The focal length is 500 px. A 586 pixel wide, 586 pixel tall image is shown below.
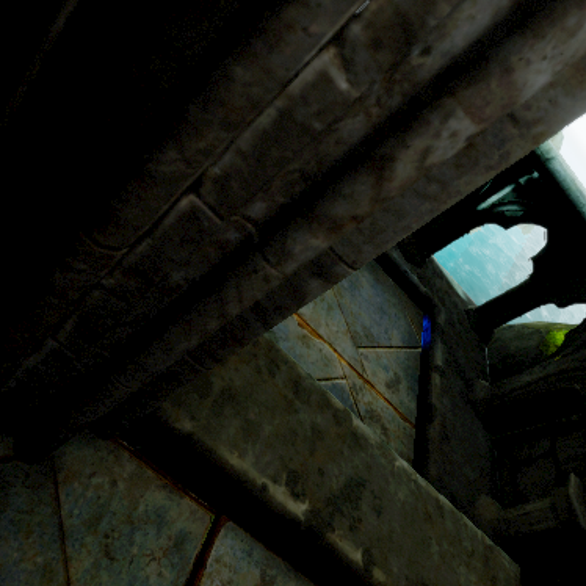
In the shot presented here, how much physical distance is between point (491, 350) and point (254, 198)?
420 cm

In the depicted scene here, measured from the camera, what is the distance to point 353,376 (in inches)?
113

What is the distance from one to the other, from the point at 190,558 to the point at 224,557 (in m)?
0.11

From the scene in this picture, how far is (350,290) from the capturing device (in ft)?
11.0

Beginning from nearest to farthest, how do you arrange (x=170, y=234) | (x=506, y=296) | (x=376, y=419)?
(x=170, y=234) < (x=376, y=419) < (x=506, y=296)

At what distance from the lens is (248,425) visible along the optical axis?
5.77ft

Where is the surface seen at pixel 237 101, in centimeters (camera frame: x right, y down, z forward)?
(-6, -22, 58)

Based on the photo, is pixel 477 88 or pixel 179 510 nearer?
pixel 477 88

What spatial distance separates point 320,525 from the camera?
1.76m

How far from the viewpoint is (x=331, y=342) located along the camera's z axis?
9.51 feet

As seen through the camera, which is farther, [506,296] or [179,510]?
[506,296]

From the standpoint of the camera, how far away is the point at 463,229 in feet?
12.7

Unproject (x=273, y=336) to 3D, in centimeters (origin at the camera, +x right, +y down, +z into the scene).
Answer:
(-10, 22, 257)

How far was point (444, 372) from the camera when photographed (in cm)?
344

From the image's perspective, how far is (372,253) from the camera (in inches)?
36.6

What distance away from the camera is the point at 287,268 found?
79 cm

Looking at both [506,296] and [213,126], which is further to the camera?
[506,296]

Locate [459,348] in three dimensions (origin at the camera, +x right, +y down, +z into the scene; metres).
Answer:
(1.30, 0.43, 3.84)

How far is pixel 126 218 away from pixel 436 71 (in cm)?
45

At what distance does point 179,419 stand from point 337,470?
714 mm

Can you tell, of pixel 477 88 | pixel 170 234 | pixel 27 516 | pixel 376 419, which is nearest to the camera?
pixel 477 88

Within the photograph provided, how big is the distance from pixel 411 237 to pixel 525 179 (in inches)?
36.9

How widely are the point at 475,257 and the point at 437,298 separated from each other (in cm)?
3274
